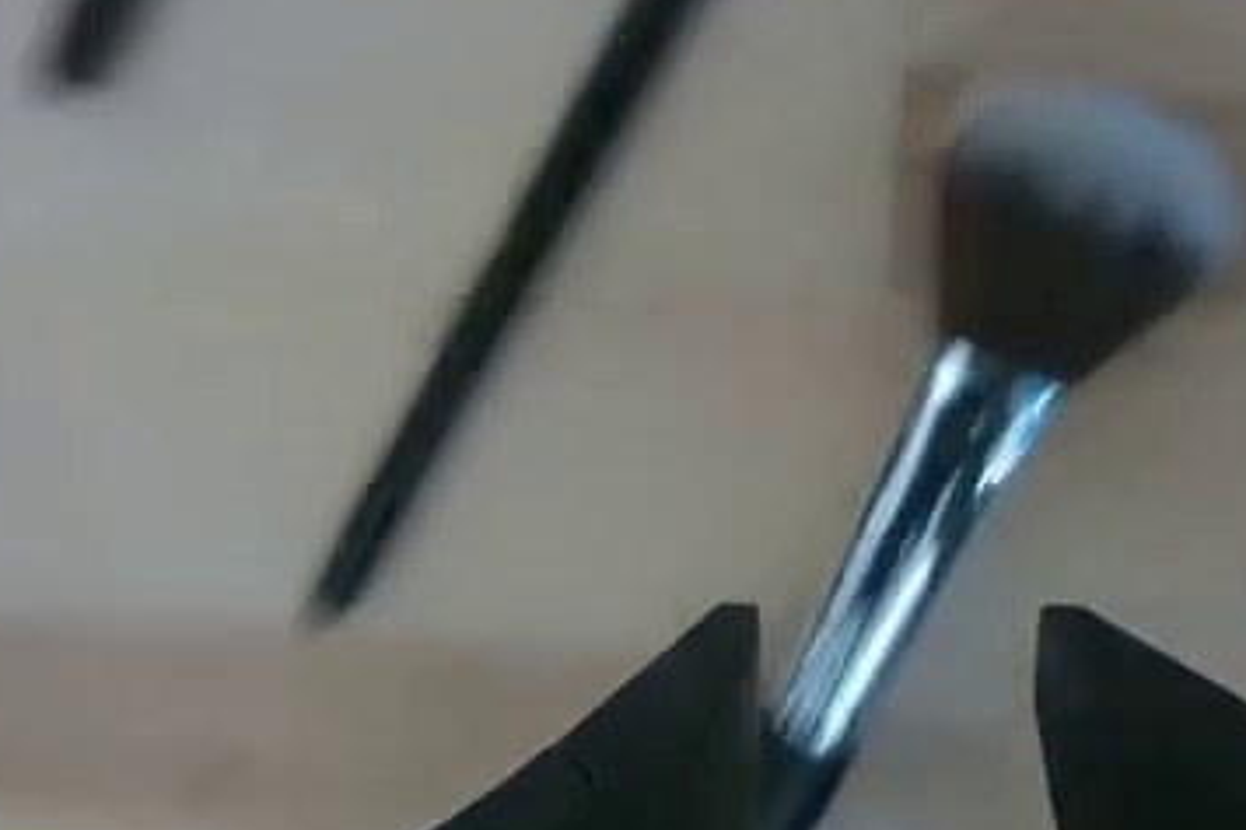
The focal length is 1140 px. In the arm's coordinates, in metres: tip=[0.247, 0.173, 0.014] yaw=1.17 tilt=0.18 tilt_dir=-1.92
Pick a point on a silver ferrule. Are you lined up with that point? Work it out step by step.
Silver ferrule: at (985, 404)
Going straight down, the gripper lands at: (923, 522)
Error right in the picture ≈ 0.007 m
Error up in the picture ≈ 0.015 m
Picture right, in the arm's axes = (cos(yaw), sin(yaw)) = (cos(1.17), sin(1.17)) = (0.390, 0.921)
Picture up, in the arm's axes = (-sin(yaw), cos(yaw)) = (-0.921, 0.390)
Move = error right · picture right + error up · picture up = 0.007 · (0.390, 0.921) + 0.015 · (-0.921, 0.390) = (-0.011, 0.012) m
New position = tip + move = (0.247, 0.173) + (-0.011, 0.012) = (0.236, 0.185) m
Length of the move = √((-0.011)² + 0.012²) = 0.016 m
Lined up (within 0.02 m)? 0.016 < 0.02, so yes
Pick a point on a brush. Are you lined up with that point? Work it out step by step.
Brush: at (1086, 211)
Going straight down, the gripper lands at: (923, 522)
Error right in the picture ≈ 0.015 m
Error up in the picture ≈ 0.037 m
Picture right, in the arm's axes = (cos(yaw), sin(yaw)) = (cos(1.17), sin(1.17)) = (0.390, 0.921)
Picture up, in the arm's axes = (-sin(yaw), cos(yaw)) = (-0.921, 0.390)
Move = error right · picture right + error up · picture up = 0.015 · (0.390, 0.921) + 0.037 · (-0.921, 0.390) = (-0.028, 0.028) m
New position = tip + move = (0.247, 0.173) + (-0.028, 0.028) = (0.219, 0.201) m
Length of the move = √((-0.028)² + 0.028²) = 0.040 m
Lined up (within 0.02 m)? 0.040 ≥ 0.02, so no
